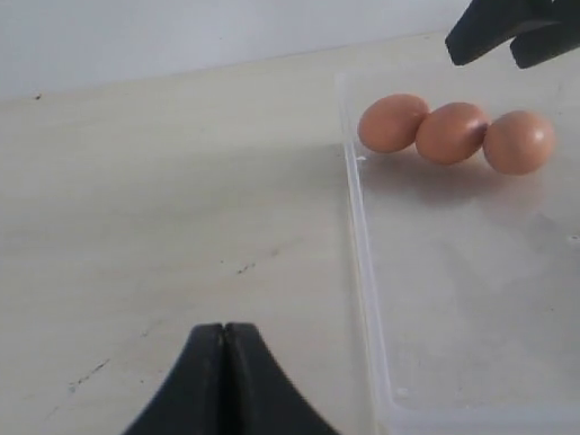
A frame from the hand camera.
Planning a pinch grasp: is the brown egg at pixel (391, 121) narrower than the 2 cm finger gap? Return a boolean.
false
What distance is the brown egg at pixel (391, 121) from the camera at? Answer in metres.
The brown egg at pixel (391, 121) sits about 0.413 m away.
